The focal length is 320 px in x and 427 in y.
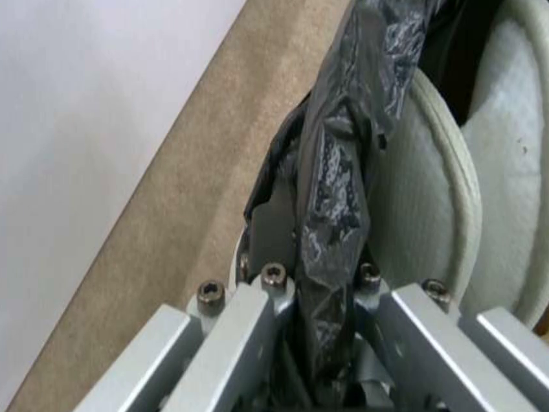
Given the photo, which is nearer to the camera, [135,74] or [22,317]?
[22,317]

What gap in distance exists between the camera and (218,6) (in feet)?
2.12

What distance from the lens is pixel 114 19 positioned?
0.36 meters

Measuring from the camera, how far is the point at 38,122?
1.015ft

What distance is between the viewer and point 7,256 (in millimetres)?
329

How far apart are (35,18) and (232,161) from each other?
14.74 inches

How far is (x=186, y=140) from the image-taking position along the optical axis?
0.61 metres

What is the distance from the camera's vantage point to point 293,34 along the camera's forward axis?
806mm

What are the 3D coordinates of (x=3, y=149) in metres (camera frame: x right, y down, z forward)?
(-0.245, -0.038, 0.282)

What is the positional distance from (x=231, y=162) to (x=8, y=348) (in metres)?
0.39

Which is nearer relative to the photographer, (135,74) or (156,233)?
(135,74)

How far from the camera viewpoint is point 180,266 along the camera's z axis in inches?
20.39

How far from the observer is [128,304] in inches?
18.90

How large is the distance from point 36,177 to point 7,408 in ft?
0.80

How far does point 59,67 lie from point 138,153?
215 mm

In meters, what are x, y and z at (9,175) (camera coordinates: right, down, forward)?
(-0.253, -0.021, 0.298)

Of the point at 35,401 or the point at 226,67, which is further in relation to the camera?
the point at 226,67

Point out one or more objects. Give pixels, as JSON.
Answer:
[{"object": "black film", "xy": [336, 181]}]
